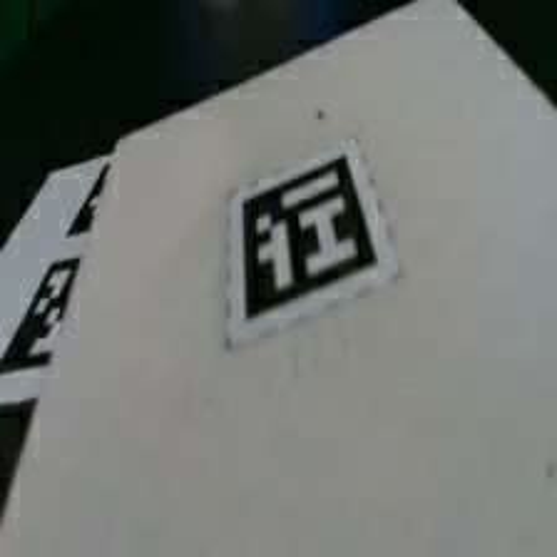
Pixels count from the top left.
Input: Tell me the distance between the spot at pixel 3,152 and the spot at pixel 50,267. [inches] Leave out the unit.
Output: 7.2
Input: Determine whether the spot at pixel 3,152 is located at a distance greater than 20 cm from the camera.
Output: yes
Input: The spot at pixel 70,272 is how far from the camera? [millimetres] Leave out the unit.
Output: 217
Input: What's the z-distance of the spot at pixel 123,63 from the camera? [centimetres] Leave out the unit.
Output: 38.6
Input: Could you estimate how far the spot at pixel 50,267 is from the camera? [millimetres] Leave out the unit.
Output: 225
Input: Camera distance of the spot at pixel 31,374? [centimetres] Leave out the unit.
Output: 18.2
